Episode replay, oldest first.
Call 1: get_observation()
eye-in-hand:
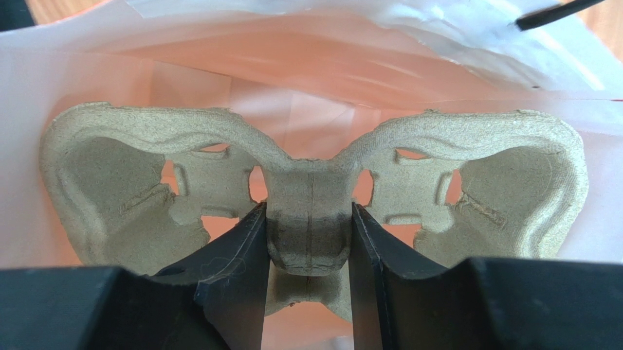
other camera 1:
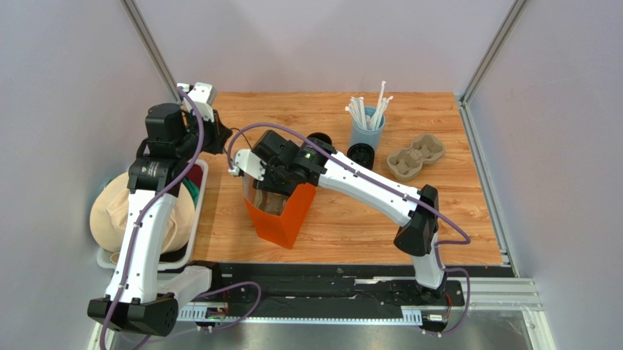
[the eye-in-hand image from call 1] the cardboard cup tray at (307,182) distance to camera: 0.113 m
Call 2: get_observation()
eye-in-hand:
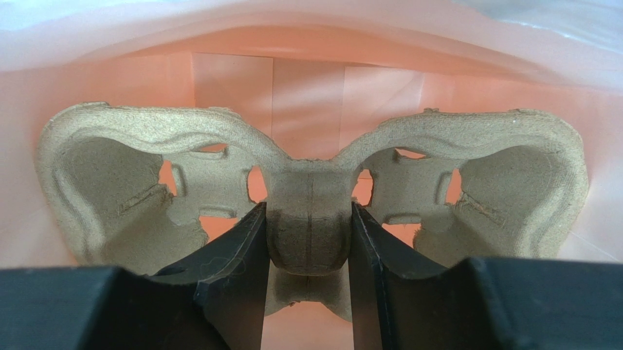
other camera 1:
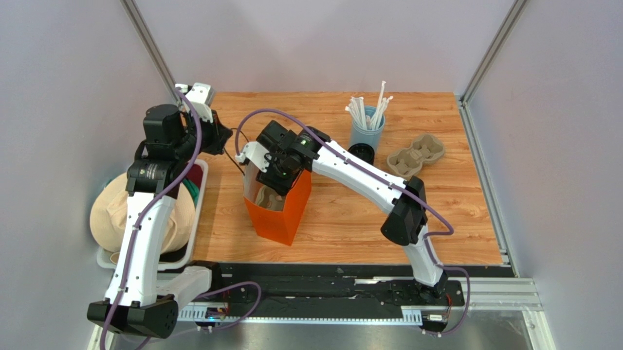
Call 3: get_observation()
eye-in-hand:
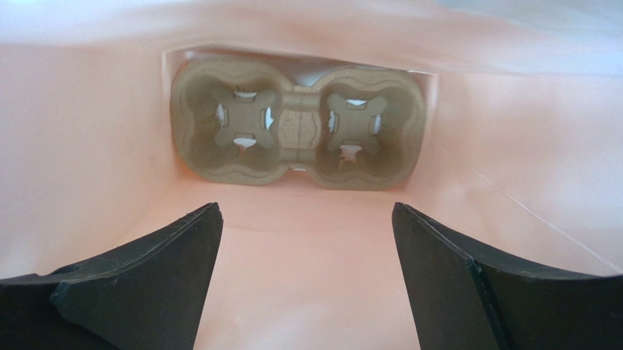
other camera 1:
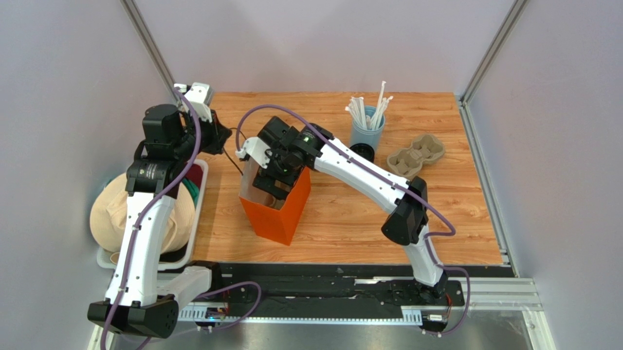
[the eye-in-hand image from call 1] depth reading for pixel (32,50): 0.117 m
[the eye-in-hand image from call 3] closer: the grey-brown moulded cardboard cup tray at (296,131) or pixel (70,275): pixel (70,275)
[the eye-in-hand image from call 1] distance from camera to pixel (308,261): 0.126 m
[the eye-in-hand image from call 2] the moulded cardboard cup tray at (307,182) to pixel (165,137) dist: 0.051 m
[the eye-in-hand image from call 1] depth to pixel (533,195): 0.125 m
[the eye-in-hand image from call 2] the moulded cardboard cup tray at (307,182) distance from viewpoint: 0.114 m
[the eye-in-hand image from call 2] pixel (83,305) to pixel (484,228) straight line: 0.158 m
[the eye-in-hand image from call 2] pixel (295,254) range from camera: 0.125 m
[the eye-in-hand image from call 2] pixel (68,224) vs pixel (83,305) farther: pixel (68,224)
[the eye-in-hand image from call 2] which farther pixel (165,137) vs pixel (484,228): pixel (484,228)
